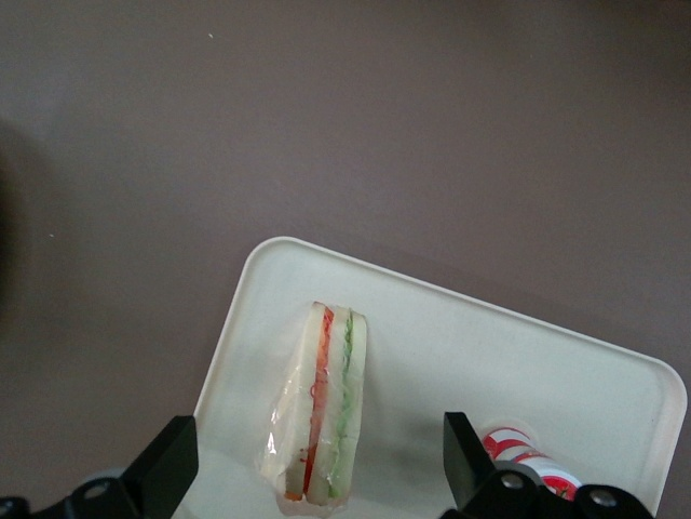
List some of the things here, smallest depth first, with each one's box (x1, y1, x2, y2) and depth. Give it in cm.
wrapped sandwich: [260, 303, 367, 517]; 26.2 cm
red and white bottle: [483, 427, 582, 501]; 31.3 cm
white plastic tray: [175, 238, 687, 519]; 34.6 cm

